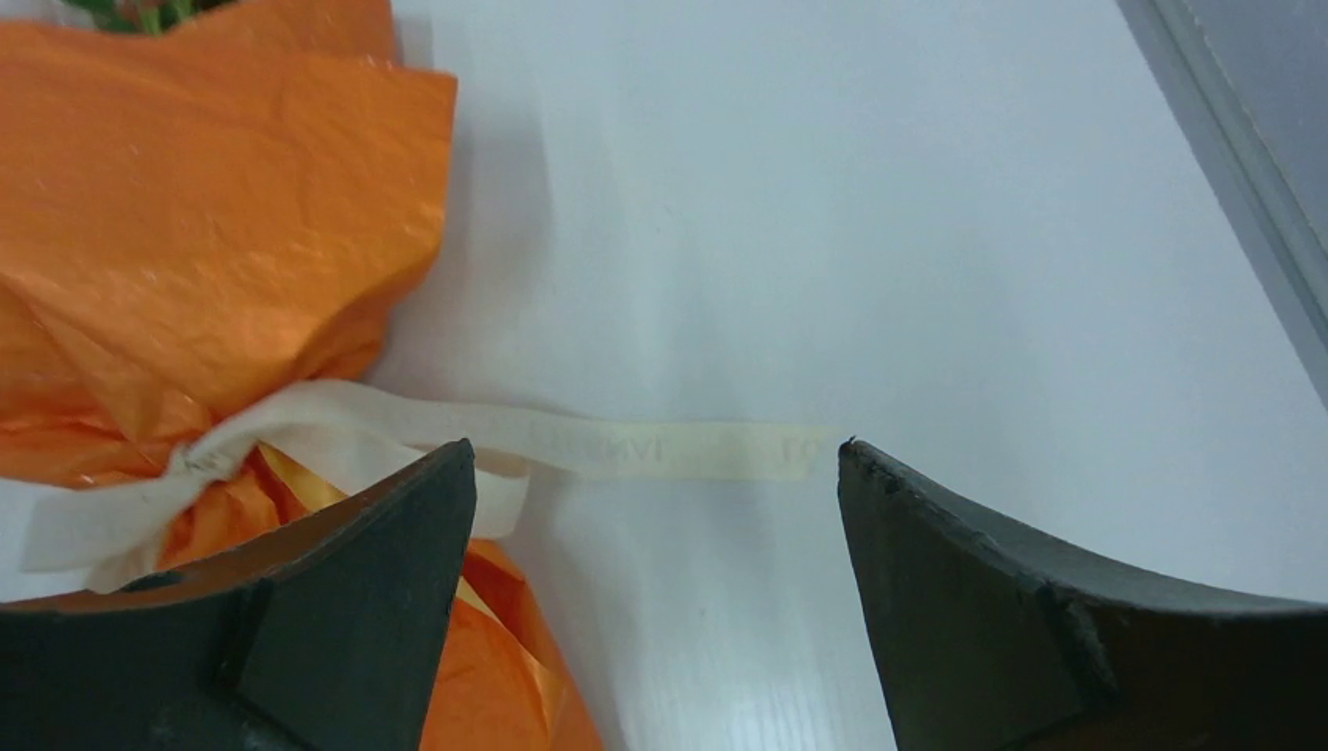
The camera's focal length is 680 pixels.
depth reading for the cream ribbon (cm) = 24
